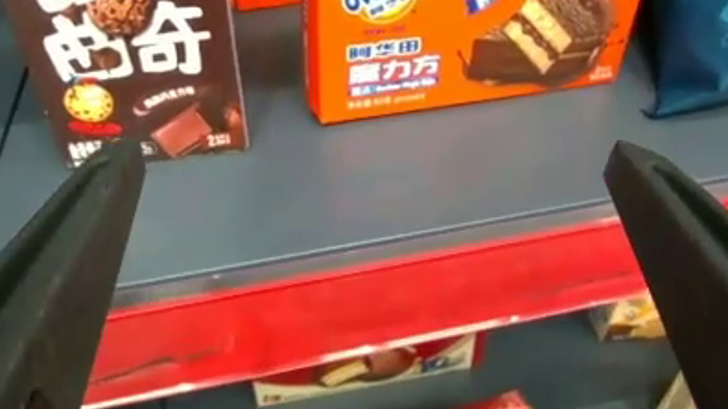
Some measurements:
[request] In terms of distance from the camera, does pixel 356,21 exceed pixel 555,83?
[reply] no
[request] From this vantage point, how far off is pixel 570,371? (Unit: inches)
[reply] 27.0 inches
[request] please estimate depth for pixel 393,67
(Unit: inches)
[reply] 12.0 inches
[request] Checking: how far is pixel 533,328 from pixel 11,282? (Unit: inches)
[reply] 27.4 inches
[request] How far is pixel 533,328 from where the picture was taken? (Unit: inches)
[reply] 28.4 inches
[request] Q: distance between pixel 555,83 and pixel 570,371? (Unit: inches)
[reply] 17.5 inches
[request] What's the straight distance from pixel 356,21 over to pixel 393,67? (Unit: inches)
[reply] 1.3 inches
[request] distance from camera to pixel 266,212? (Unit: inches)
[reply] 10.5 inches
